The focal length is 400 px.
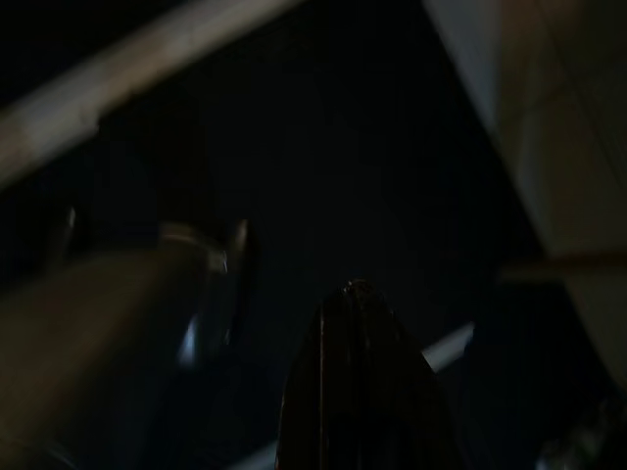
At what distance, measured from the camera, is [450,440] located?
64 mm

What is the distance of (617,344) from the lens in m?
0.752

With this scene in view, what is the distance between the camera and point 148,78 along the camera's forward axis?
587 millimetres

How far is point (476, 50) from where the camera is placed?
2.109 ft

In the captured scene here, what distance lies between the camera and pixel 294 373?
0.077 meters

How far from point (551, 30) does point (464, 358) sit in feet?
1.930

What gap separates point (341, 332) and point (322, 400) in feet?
0.055

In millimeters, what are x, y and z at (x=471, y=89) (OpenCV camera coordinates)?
(265, -231, 647)

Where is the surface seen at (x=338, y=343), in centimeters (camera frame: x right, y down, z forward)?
(0.5, 2.3, 8.0)

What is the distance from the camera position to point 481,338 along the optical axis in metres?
0.687

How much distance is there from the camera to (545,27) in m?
0.668

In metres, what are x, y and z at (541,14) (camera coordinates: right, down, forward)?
(0.391, -0.366, 0.663)

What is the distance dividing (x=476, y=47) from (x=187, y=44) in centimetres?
46.2

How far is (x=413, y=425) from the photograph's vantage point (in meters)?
0.065

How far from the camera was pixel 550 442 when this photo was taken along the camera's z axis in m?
0.740
